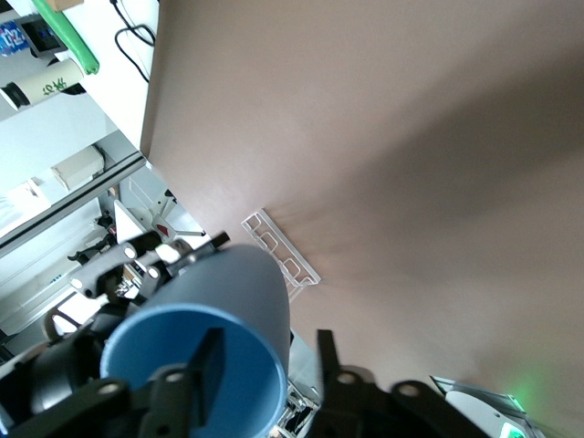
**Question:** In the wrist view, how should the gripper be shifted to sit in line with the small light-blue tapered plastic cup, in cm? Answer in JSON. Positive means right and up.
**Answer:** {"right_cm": -1.7, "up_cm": 2.8}

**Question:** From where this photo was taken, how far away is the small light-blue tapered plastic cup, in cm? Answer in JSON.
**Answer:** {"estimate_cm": 15.9}

